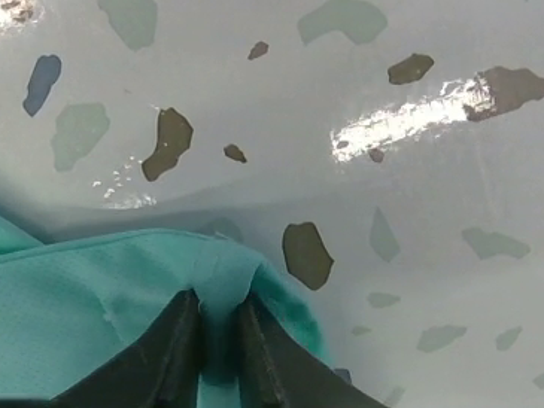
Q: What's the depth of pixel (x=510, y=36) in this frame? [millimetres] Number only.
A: 138
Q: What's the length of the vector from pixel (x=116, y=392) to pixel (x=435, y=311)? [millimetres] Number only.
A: 108
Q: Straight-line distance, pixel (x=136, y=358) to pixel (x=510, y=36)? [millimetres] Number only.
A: 108
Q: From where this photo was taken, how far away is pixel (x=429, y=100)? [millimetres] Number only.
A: 143
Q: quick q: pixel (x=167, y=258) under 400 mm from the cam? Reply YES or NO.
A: YES
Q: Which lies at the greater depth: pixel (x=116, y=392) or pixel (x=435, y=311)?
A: pixel (x=435, y=311)
